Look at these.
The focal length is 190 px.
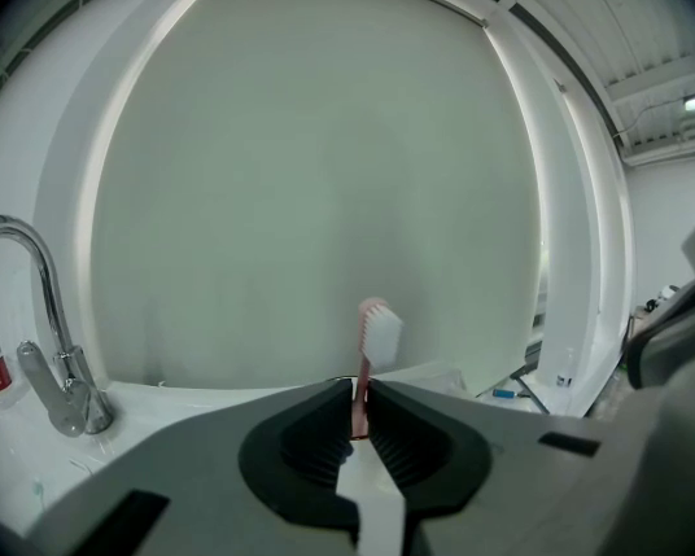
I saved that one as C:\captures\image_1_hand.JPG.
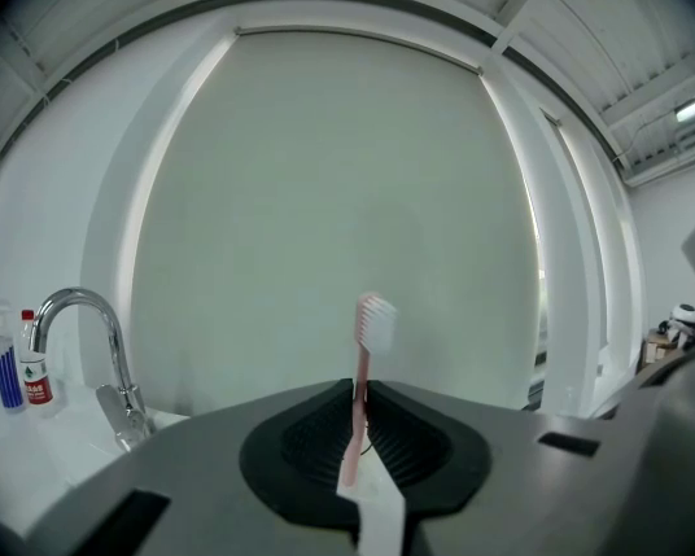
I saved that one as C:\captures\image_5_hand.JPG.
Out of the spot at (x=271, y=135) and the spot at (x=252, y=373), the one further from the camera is the spot at (x=271, y=135).
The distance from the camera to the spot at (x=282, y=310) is 0.466 m.
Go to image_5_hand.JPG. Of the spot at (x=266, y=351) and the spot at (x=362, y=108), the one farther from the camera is the spot at (x=362, y=108).
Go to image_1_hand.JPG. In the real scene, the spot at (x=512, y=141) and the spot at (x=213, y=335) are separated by 1.205 m, point to point.
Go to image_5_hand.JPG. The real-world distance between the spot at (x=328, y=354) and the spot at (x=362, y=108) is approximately 0.829 m.
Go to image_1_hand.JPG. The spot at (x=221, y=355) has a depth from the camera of 0.359 m.
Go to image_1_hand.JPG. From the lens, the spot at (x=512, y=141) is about 0.568 m away.
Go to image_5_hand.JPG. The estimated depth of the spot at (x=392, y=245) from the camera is 0.540 m.
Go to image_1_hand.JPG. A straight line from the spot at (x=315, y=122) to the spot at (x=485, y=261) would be 0.611 m long.
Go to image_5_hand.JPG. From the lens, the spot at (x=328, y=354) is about 0.474 m away.
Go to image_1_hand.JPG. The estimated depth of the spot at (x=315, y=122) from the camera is 0.383 m.
